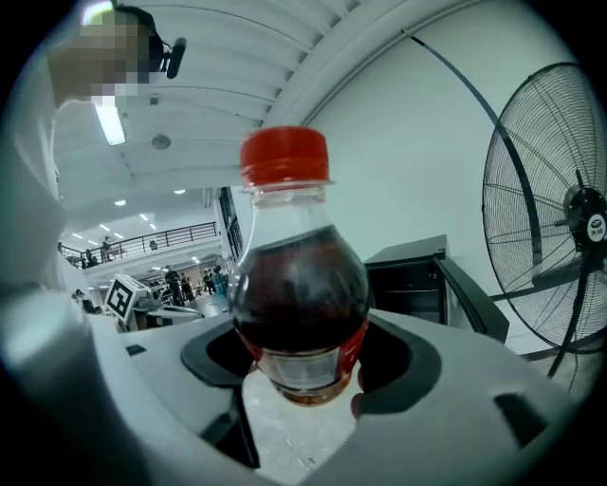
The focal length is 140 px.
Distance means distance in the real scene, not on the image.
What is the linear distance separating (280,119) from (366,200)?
137.1 centimetres

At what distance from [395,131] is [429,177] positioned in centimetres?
42.1

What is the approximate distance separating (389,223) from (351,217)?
1.187 feet

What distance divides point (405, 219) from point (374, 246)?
35.5 cm

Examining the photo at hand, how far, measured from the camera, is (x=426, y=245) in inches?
22.38

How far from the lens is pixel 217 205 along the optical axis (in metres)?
6.32

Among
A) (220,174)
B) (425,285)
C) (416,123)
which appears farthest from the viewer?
(220,174)

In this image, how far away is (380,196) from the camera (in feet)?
3.45

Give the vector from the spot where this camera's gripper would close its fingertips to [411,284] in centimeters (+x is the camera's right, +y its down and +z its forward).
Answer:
(51.4, 16.2, 46.5)

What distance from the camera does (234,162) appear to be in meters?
2.18

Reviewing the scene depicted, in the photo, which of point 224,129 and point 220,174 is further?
point 220,174

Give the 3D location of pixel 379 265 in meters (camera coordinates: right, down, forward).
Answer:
(0.343, 0.119, 0.601)

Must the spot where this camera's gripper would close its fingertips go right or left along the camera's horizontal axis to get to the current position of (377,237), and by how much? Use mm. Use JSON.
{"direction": "right", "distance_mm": 636}

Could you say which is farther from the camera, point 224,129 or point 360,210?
point 224,129

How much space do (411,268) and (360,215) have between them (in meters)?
0.77

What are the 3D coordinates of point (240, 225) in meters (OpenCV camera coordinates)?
(-1.601, -0.342, 3.417)

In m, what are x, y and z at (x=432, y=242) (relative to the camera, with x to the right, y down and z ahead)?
(0.629, 0.017, 0.568)

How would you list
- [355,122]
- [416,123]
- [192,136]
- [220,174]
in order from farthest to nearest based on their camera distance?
[220,174]
[192,136]
[355,122]
[416,123]

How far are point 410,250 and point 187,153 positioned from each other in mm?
2634

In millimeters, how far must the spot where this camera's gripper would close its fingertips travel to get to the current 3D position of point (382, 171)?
1223

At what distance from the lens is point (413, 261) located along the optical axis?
0.48 metres

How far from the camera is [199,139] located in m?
1.39

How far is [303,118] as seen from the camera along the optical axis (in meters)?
1.37

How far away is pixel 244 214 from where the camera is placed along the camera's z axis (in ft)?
9.92

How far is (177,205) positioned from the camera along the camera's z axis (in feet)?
18.04

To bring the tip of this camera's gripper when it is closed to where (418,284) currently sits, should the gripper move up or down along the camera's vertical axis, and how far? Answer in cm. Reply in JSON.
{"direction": "down", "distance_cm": 15.5}

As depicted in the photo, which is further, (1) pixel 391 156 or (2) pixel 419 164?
(1) pixel 391 156
